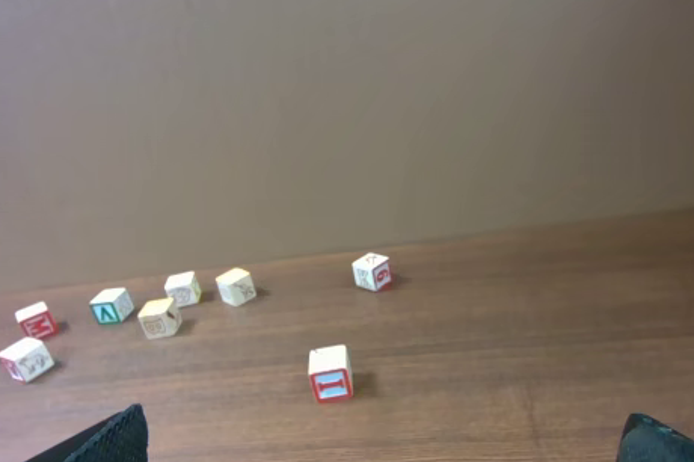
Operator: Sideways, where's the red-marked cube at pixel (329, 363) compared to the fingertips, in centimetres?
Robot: Left by 4.4 cm
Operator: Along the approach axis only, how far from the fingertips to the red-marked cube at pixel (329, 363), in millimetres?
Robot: 243 mm
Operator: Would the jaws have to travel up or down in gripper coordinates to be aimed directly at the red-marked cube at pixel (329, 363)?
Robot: Down
